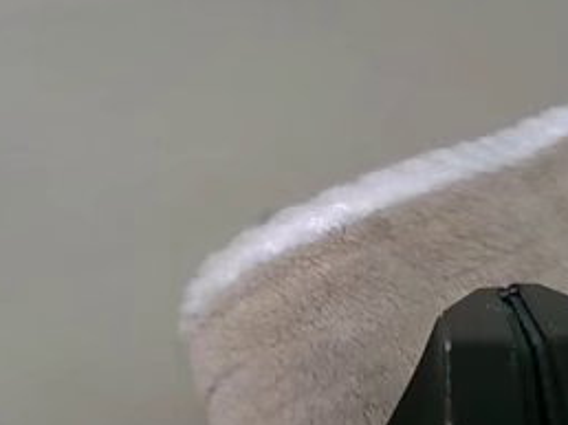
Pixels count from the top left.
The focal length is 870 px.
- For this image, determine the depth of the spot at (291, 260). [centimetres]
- 14 centimetres
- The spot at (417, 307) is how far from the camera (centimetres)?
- 14 centimetres
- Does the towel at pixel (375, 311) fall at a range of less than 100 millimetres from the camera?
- no
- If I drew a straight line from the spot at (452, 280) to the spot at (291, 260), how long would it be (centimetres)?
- 3 centimetres
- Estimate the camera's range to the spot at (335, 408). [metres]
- 0.13 metres
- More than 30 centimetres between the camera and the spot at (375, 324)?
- no
